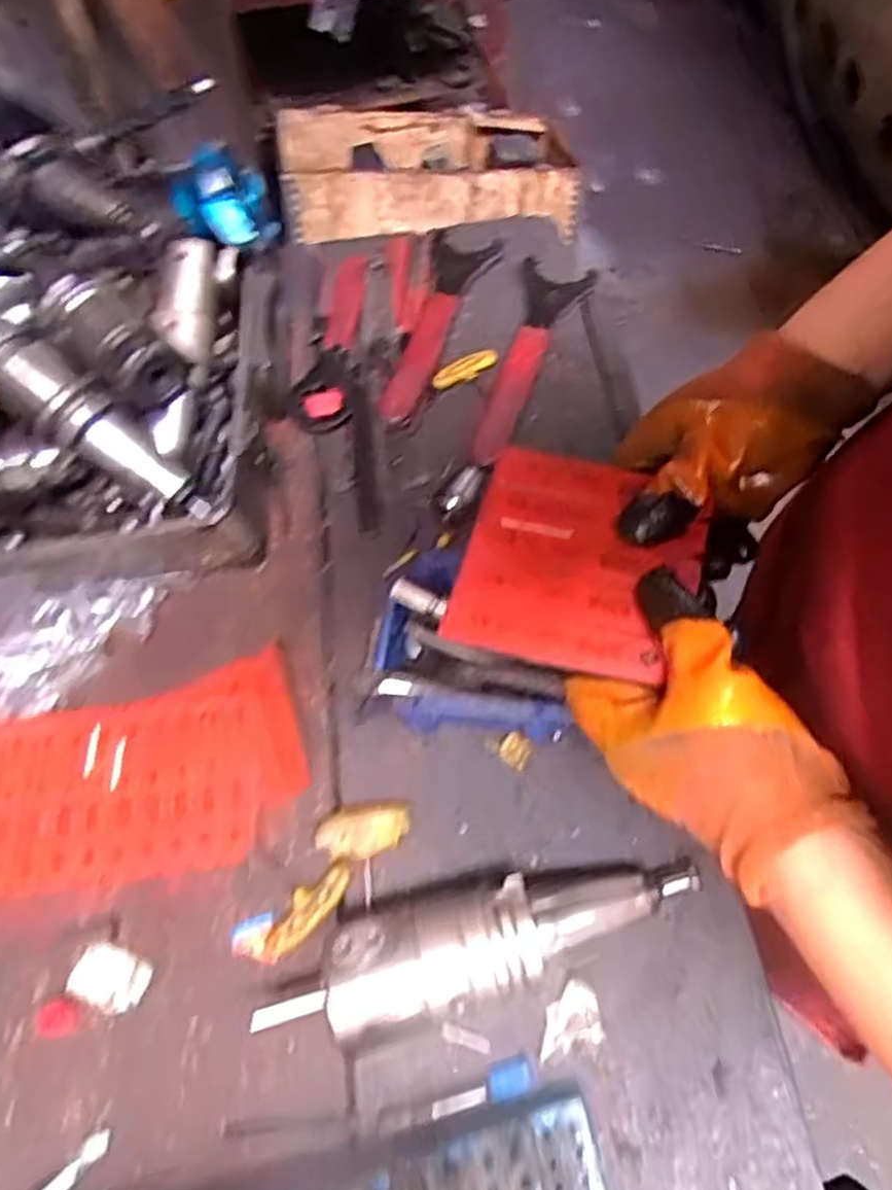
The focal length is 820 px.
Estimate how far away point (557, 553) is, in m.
0.405
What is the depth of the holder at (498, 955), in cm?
46.1
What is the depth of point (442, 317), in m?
0.705
